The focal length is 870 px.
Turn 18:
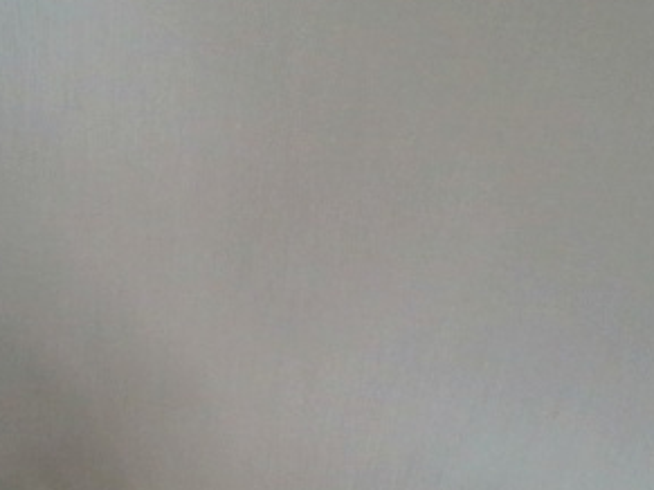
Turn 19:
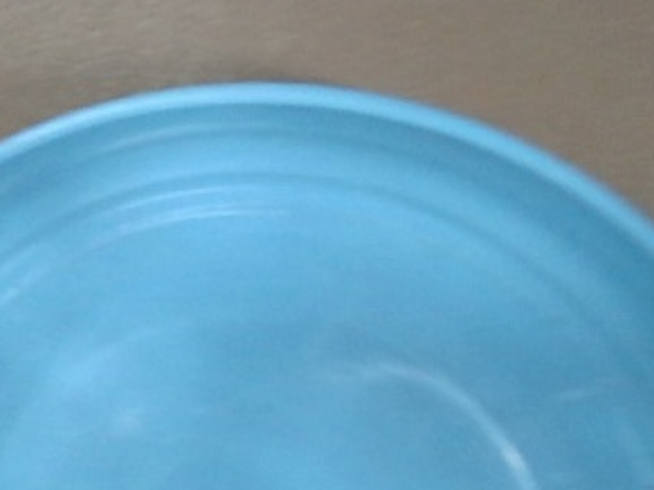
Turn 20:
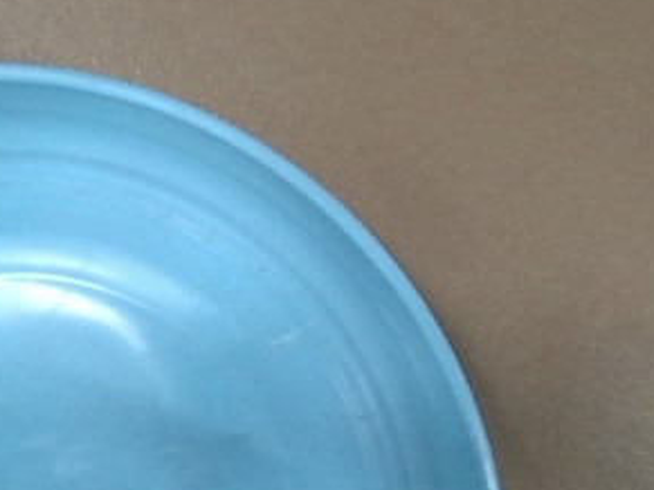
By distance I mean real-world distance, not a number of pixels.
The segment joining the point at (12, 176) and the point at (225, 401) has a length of 0.064 m.
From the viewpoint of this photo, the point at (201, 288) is 0.178 m away.
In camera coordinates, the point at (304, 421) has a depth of 0.179 m.
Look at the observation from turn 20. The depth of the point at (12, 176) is 0.173 m.
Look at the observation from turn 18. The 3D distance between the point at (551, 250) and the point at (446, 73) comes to 0.049 m.
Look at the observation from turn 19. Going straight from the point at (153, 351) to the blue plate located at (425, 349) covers 0.051 m.
